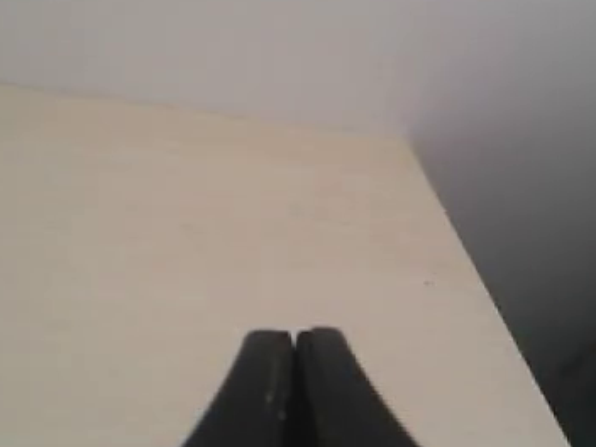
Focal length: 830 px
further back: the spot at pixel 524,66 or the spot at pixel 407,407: The spot at pixel 524,66
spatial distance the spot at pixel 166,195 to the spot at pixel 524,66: 314 mm
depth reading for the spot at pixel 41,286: 465 mm
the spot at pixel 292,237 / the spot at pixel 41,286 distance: 181 mm
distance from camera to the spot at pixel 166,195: 556 mm
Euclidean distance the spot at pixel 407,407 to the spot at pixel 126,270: 186 mm
